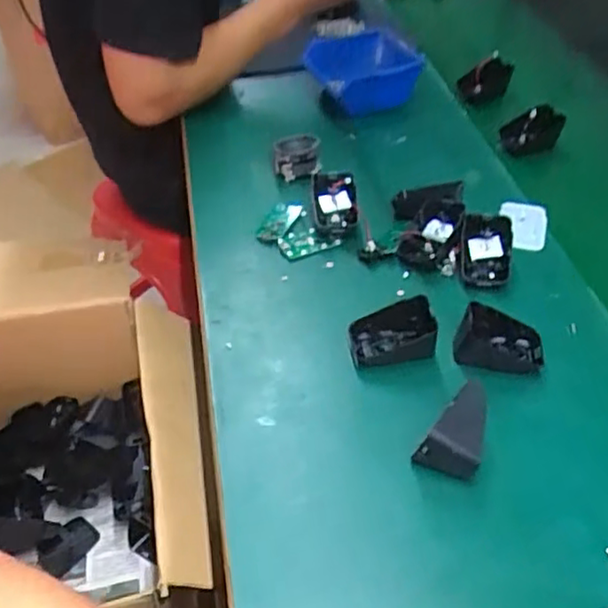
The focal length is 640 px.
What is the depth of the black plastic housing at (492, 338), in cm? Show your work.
Edges: (452, 342), (542, 342)
Actual size ≈ 7.3 cm
Size in pixels = 542 − 452 = 90 px
Depth = focal length × actual size ÷ size in pixels = 640 × 7.3 ÷ 90 = 51.9 cm
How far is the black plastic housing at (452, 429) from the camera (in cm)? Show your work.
Edges: (478, 380), (417, 465)
Actual size ≈ 7.4 cm
Size in pixels = √((478 − 417)² + (465 − 380)²) = 105 px
Depth = focal length × actual size ÷ size in pixels = 640 × 7.4 ÷ 105 = 45.1 cm
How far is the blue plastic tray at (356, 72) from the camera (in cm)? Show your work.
Edges: (303, 62), (424, 62)
Actual size ≈ 15.1 cm
Size in pixels = 424 − 303 = 121 px
Depth = focal length × actual size ÷ size in pixels = 640 × 15.1 ÷ 121 = 79.9 cm
